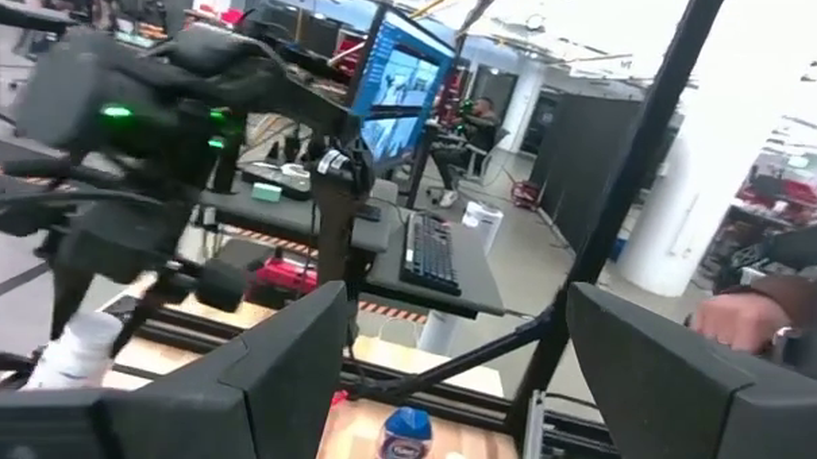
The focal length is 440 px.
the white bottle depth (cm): 35.6
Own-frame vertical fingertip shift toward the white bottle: down
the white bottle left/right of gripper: left
